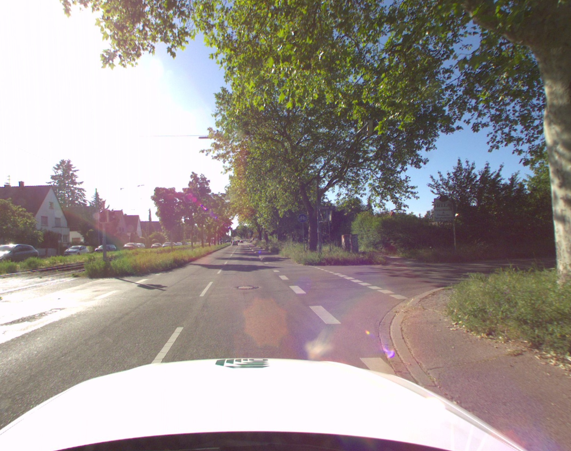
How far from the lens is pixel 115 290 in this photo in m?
9.08

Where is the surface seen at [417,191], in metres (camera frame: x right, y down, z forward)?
(8.60, -2.20, 23.38)

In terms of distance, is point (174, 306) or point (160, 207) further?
point (160, 207)

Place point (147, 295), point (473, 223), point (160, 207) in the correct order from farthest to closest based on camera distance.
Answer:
point (160, 207) → point (473, 223) → point (147, 295)

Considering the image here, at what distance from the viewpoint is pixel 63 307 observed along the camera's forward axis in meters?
6.66

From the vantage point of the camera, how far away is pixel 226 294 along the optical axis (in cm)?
859

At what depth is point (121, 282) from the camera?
11.2 metres

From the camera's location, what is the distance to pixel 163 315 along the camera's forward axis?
6.07 metres

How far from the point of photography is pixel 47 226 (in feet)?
148

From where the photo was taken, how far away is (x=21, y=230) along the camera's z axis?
30777 mm

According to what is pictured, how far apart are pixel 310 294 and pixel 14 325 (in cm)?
637

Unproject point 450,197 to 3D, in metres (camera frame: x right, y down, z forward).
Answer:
(9.39, -1.58, 20.59)

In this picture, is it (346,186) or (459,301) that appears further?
(346,186)

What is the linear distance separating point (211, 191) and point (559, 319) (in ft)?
142

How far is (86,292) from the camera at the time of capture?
8.77 m

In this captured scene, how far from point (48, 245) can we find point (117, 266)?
3357cm

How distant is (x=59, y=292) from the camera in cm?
858

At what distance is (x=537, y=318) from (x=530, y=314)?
0.12 metres

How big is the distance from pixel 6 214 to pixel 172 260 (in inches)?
1159

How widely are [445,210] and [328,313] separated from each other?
1670 centimetres

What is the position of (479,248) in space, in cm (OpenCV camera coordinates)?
(945, 117, 1772)

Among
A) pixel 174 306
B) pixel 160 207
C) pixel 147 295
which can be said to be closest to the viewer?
pixel 174 306

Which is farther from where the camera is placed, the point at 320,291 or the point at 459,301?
the point at 320,291
